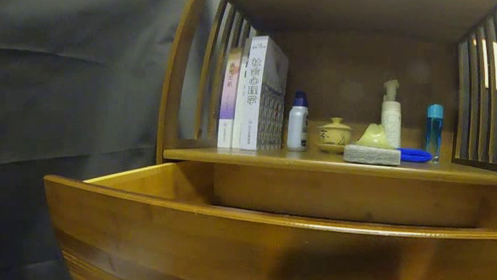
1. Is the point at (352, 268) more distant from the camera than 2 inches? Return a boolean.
True
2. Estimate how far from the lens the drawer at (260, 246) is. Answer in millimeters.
135 millimeters
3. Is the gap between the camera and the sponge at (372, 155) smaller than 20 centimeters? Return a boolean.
False
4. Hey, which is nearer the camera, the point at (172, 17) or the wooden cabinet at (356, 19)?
The wooden cabinet at (356, 19)
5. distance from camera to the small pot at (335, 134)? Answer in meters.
0.535 meters
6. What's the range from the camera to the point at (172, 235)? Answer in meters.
0.157 meters
